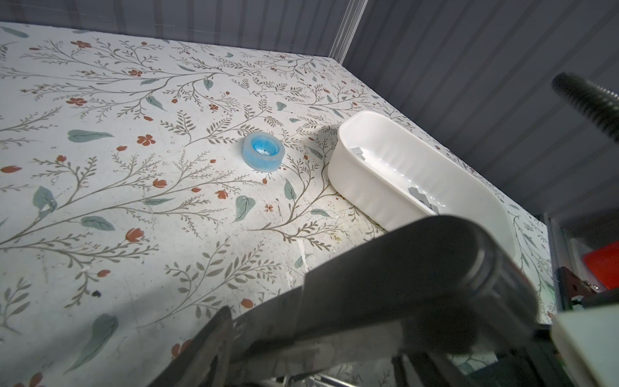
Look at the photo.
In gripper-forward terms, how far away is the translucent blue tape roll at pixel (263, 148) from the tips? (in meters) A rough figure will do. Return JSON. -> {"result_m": 0.21}
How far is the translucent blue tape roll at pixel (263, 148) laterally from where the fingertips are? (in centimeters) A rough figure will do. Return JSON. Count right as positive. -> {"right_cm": -6}
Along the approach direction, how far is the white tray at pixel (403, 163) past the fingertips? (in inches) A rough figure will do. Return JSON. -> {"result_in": 11}
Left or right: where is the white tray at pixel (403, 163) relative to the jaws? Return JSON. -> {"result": "right"}
